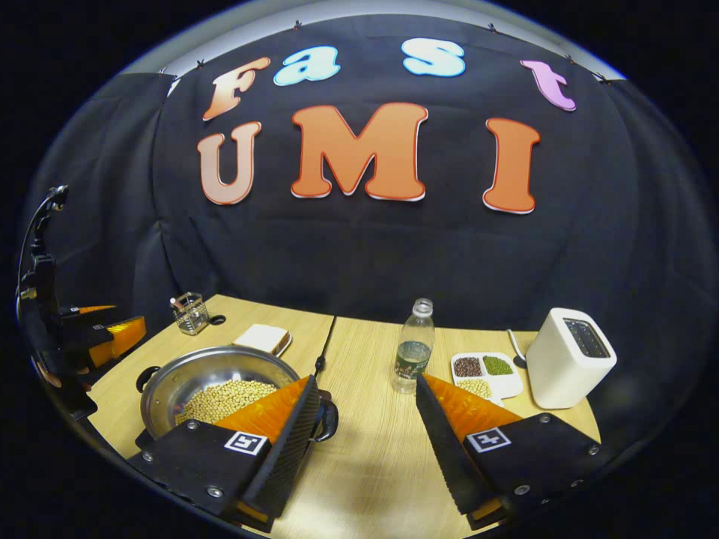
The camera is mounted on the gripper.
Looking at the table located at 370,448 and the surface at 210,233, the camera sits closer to the table located at 370,448.
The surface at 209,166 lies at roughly fifty-two centimetres from the camera.
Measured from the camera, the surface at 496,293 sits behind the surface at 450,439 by fifty-three centimetres.
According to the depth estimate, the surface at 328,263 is sixty-five centimetres from the camera.
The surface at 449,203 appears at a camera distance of fifty-one centimetres.
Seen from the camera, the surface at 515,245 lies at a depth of fifty-two centimetres.
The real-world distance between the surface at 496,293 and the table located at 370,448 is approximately fifty-five centimetres.
